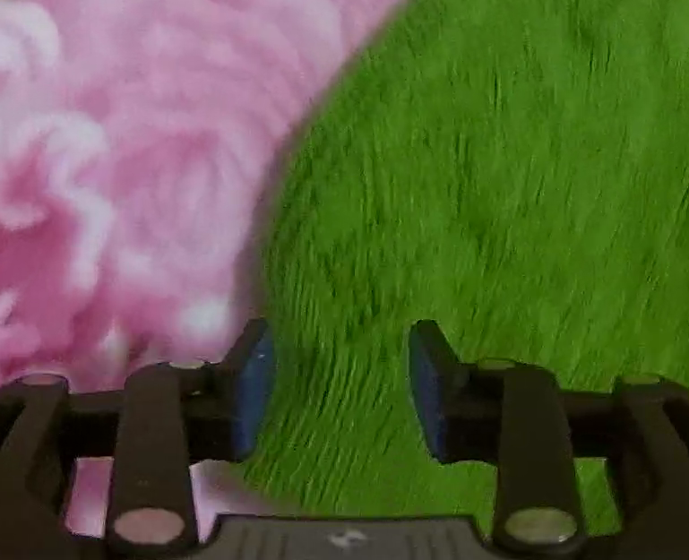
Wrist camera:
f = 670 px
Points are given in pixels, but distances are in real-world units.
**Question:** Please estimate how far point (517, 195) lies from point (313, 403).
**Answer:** Roughly 12.5 centimetres

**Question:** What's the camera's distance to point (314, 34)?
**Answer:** Roughly 21.0 centimetres

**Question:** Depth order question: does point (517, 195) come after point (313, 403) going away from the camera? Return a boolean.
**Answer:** True

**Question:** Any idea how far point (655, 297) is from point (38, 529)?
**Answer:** Roughly 36.0 centimetres

